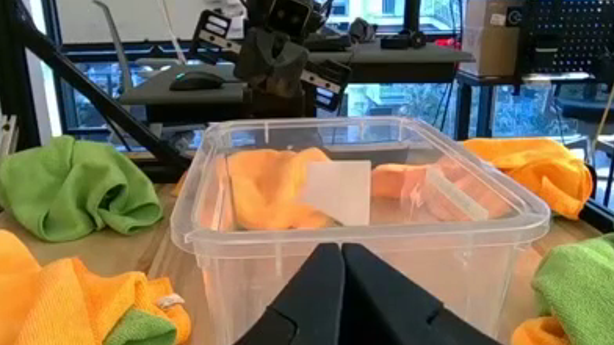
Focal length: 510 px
left-right and up-down from the gripper's centerline to the bright orange cloth at pixel (541, 341) (centimetres; count right and down as positive): [15.2, 16.7]
TCP to the bright orange cloth at pixel (541, 341) along tool axis (centimetres): 18.4
